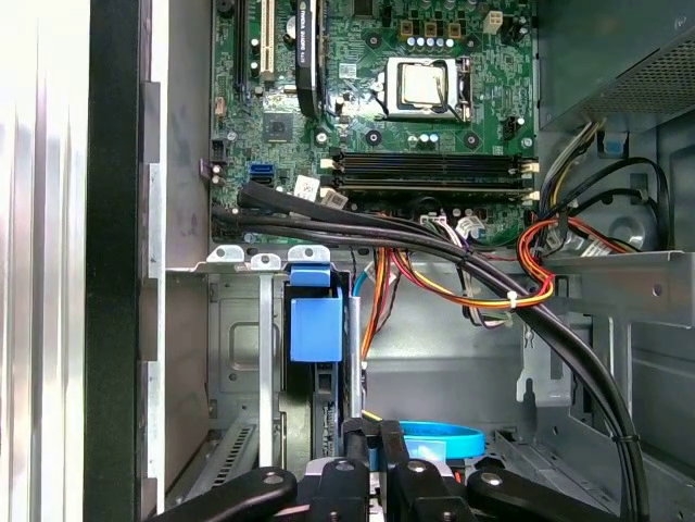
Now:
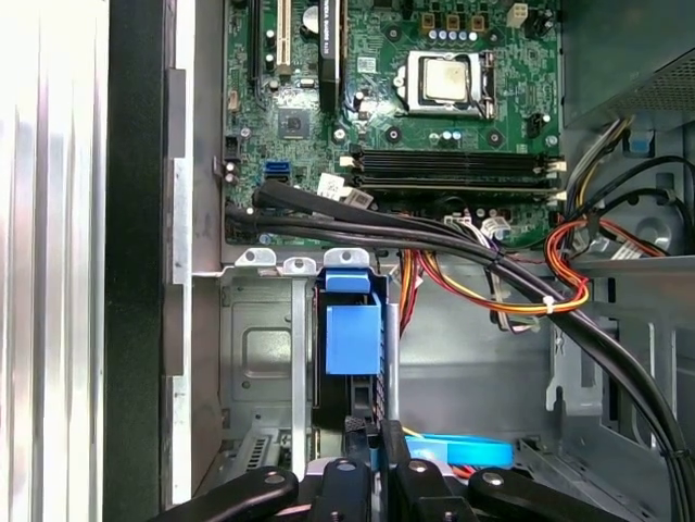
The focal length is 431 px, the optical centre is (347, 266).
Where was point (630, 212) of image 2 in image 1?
[604, 211]
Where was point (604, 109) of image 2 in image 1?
[576, 112]
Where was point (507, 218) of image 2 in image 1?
[483, 217]
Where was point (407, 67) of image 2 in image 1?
[386, 73]
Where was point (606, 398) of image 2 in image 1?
[579, 390]
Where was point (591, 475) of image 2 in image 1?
[560, 464]
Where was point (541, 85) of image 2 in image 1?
[516, 89]
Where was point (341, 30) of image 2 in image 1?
[317, 40]
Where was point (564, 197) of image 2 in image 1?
[537, 197]
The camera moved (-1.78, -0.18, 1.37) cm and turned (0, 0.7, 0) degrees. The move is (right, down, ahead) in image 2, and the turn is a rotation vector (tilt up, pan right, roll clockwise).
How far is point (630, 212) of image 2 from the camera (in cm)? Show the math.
In image 1: (604, 211)
Lens distortion: small
Without the rotation = (604, 211) rotated by (0, -0.7, 0) degrees = (597, 211)
Parallax in x = 597 - 630 = -33 px
Pixels from centre = 597 - 347 = 250 px
Depth = (focal length × move right - pixels from centre × move ahead) / parallax = (431 × (-1.78) - 250 × 1.37) / (-33) = (-767.18 - 342.5) / (-33) = -1109.68 / (-33) = 33.6 cm
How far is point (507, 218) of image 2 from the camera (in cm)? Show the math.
In image 1: (483, 217)
Lens distortion: small
Without the rotation = (483, 217) rotated by (0, -0.7, 0) degrees = (477, 217)
Parallax in x = 477 - 507 = -30 px
Pixels from centre = 477 - 347 = 130 px
Depth = (focal length × move right - pixels from centre × move ahead) / parallax = (431 × (-1.78) - 130 × 1.37) / (-30) = (-767.18 - 178.1) / (-30) = -945.28 / (-30) = 31.5 cm
